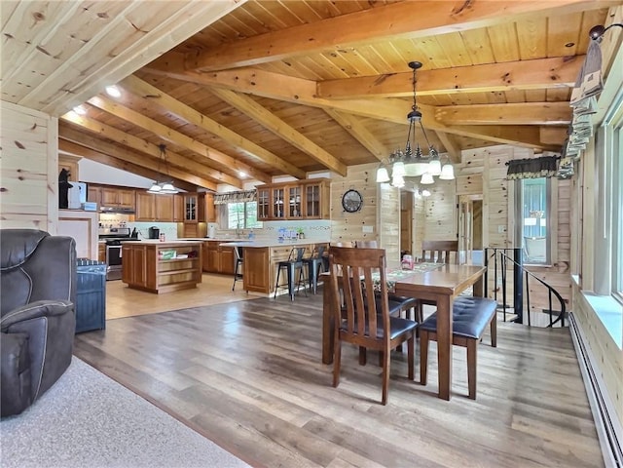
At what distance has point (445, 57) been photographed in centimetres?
281

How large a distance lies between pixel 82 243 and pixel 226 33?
12.3ft

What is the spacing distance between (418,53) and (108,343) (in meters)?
3.87

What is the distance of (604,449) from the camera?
64.9 inches

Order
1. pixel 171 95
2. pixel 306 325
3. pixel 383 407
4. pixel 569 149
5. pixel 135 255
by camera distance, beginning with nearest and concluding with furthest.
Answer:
pixel 383 407, pixel 569 149, pixel 306 325, pixel 171 95, pixel 135 255

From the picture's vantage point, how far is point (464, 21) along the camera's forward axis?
1.97 meters

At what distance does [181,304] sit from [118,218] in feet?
14.5

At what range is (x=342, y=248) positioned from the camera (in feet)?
7.28

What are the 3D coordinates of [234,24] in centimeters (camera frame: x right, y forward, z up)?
(-63, 270, 170)

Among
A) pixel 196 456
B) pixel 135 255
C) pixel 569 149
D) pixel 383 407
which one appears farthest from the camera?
pixel 135 255

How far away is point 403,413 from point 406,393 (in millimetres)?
274

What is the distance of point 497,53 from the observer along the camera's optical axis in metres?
2.65

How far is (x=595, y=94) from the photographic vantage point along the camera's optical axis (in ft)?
5.73

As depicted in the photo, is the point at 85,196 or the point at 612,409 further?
the point at 85,196

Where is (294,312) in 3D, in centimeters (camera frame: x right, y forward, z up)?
(-23, 448, -106)

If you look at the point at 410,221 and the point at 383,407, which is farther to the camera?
the point at 410,221

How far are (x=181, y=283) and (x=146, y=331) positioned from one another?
103 inches

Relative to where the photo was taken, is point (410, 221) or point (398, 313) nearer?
point (398, 313)

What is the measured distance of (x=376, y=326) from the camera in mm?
2213

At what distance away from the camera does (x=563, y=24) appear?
216 centimetres

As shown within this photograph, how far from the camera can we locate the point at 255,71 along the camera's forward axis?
11.6 feet

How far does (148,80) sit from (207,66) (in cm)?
167

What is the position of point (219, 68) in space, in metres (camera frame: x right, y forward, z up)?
(-0.87, 3.14, 1.57)
